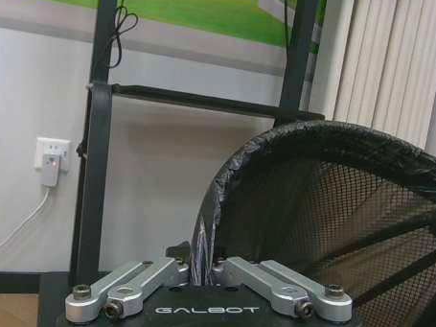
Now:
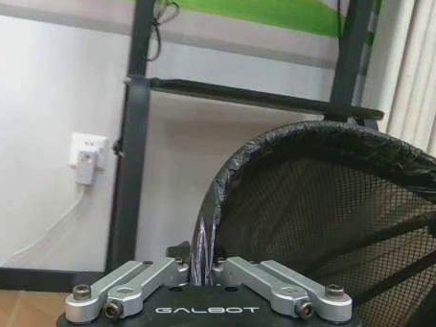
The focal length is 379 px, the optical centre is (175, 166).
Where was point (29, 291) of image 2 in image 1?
out of view
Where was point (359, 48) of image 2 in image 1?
[305, 57]
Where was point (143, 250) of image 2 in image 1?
[108, 250]
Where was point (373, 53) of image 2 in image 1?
[318, 61]
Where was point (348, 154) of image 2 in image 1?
moved
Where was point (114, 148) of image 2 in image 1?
[78, 151]
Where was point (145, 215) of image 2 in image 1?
[109, 215]
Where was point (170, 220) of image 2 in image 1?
[133, 219]
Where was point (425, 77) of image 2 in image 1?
[363, 83]
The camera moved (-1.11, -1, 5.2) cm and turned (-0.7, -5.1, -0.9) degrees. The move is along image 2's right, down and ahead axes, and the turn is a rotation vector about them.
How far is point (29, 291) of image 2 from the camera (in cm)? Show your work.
In image 1: out of view, so can't triangulate
Depth: about 100.6 cm
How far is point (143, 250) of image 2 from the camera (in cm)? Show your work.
In image 1: (108, 250)
Lens distortion: small
With the camera's turn undone = (108, 250) rotated by (0.7, 5.1, 0.9) degrees = (141, 243)
Shift in y = 243 - 250 = -7 px, too small to triangulate
Depth: about 104.3 cm
